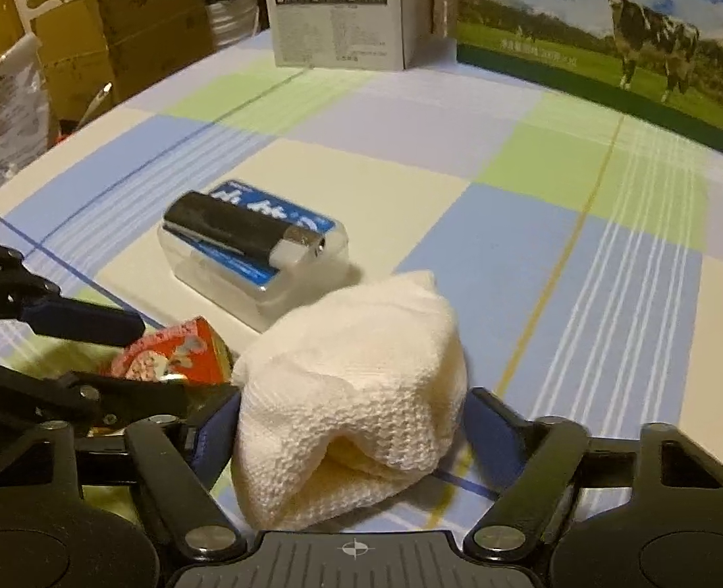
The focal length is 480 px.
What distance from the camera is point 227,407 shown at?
0.12 meters

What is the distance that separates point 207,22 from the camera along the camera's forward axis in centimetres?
112.6

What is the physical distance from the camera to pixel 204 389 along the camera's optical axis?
176 millimetres

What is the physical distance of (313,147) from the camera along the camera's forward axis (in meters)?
0.33

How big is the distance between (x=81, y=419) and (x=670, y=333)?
0.24 metres

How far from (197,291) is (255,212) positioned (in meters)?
0.06

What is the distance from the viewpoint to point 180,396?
16.8 cm

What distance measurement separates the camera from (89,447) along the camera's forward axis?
0.08 meters

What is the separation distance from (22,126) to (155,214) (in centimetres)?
86.6

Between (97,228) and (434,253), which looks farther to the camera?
(97,228)

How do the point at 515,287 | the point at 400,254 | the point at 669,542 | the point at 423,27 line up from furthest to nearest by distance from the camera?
the point at 423,27 > the point at 400,254 > the point at 515,287 > the point at 669,542

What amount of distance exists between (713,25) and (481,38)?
0.21 meters

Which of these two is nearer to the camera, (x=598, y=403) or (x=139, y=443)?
(x=139, y=443)

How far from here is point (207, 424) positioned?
0.10 m

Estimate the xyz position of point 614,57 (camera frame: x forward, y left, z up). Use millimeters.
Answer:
(324, -202, 186)

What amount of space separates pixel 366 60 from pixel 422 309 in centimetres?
35.0

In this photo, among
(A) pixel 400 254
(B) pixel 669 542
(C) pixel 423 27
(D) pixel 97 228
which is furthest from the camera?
(C) pixel 423 27

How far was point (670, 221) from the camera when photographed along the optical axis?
0.816ft

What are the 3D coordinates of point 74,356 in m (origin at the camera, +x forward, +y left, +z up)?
(0.208, 0.137, -0.031)

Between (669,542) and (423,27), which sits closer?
(669,542)

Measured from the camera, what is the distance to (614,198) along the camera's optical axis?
26.6 centimetres

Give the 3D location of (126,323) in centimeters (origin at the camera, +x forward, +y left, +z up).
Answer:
(19.2, 9.9, -1.3)

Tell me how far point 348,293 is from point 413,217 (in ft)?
0.39
